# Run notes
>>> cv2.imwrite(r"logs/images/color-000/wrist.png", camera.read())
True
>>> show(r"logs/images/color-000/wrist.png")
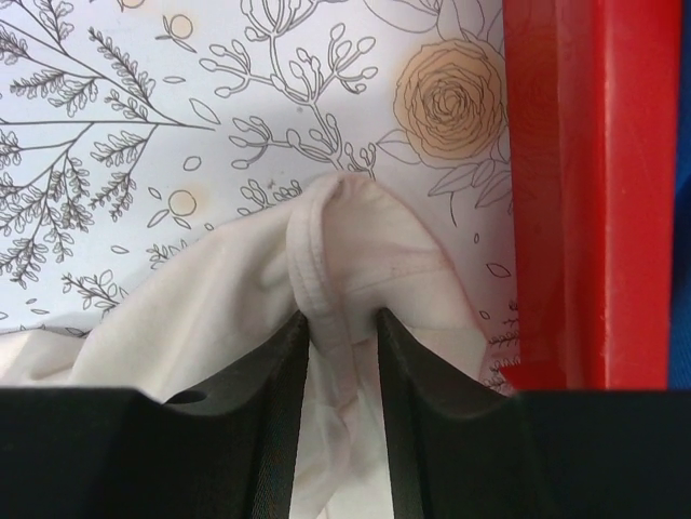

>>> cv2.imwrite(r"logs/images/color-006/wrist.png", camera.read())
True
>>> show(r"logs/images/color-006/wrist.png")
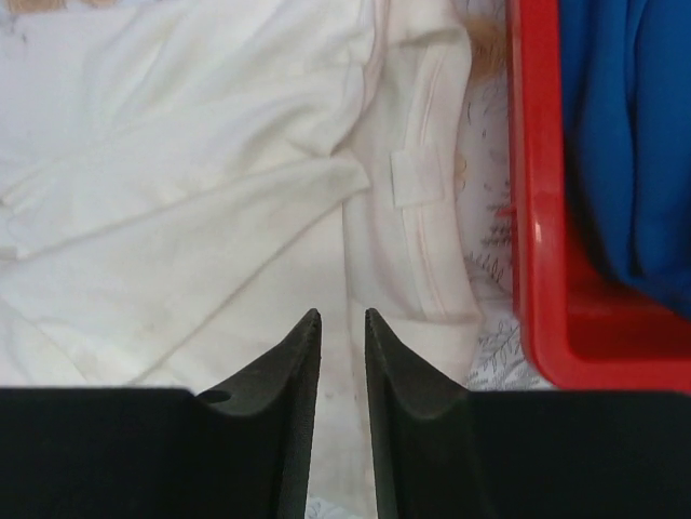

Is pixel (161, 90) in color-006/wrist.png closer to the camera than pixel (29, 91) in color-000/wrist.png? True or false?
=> False
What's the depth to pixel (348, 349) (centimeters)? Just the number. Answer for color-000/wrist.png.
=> 15.7
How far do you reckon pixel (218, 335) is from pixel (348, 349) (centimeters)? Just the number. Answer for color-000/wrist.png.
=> 4.7
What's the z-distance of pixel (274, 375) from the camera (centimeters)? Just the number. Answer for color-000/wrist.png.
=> 8.6
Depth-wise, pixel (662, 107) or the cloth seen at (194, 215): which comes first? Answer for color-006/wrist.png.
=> pixel (662, 107)
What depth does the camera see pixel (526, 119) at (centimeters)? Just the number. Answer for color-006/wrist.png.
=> 15.6
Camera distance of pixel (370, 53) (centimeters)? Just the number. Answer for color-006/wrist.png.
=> 23.7
